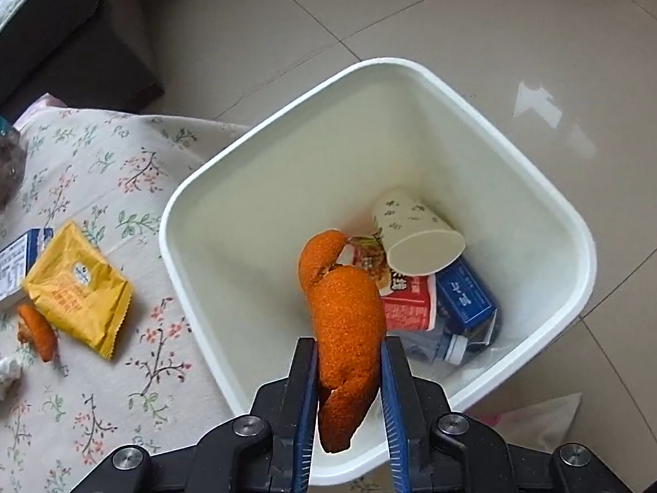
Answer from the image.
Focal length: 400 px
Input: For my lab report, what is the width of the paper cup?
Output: The paper cup: about 93 mm.
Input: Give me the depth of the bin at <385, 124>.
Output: Close to 310 mm.
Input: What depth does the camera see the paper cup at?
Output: 369 mm, roughly.
